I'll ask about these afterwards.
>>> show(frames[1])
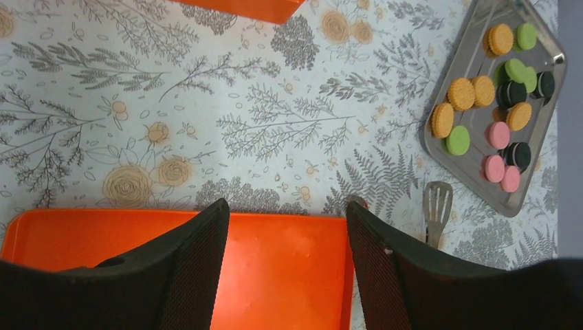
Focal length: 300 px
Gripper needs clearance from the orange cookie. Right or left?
left
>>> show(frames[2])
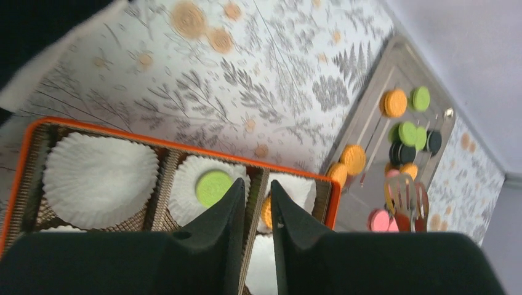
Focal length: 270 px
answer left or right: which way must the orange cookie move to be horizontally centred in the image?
left
